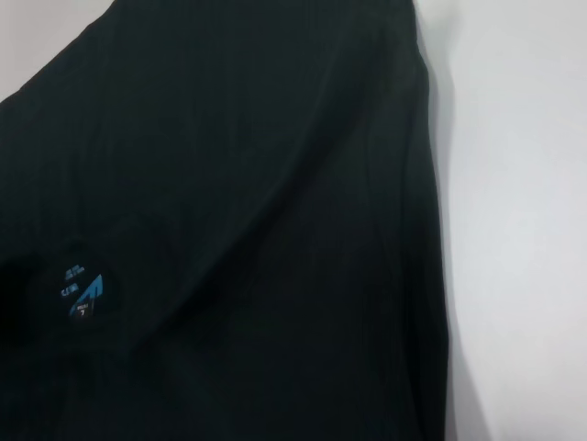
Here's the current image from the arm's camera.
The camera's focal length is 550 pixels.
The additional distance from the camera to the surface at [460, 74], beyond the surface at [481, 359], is 2.4in.
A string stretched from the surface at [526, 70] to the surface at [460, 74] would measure 1.4in.
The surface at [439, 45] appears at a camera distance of 13.3in.
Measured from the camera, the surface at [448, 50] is 13.1in away.
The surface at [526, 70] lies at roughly 11.7in from the camera.
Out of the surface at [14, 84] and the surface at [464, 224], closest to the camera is the surface at [464, 224].
